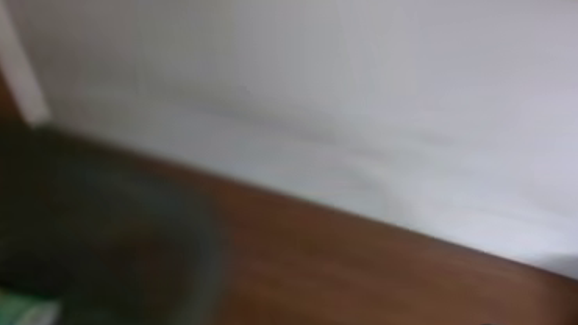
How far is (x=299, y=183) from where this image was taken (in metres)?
0.68

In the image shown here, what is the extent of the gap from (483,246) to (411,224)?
0.09 meters

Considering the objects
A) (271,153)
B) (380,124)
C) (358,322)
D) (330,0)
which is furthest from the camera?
(271,153)

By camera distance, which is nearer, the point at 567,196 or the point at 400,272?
the point at 567,196

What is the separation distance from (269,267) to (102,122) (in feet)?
1.03

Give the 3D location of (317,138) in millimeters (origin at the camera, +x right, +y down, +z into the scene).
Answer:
(32, -28, 603)

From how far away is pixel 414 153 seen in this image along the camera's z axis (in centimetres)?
57.8

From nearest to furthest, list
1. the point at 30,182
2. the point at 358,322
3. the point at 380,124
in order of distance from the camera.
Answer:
the point at 30,182, the point at 380,124, the point at 358,322

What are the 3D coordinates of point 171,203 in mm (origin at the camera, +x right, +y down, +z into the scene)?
(-79, 28, 332)

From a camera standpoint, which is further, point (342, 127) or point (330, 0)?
point (342, 127)

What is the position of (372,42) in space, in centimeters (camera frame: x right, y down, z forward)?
(7.6, -11.1, 48.6)

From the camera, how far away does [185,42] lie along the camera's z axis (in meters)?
0.55

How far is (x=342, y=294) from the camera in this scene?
2.043ft

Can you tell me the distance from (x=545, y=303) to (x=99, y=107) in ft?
2.05

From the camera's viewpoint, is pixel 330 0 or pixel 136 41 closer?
pixel 330 0

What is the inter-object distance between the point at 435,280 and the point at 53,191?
0.47m

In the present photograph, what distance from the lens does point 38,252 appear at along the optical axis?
488 mm

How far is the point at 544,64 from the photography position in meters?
0.46

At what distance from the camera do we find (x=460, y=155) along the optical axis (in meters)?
0.56

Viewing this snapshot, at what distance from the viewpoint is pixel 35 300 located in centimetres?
50.8

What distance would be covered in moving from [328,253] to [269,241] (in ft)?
0.25

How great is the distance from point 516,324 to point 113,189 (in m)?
0.51

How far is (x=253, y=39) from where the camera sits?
1.707ft
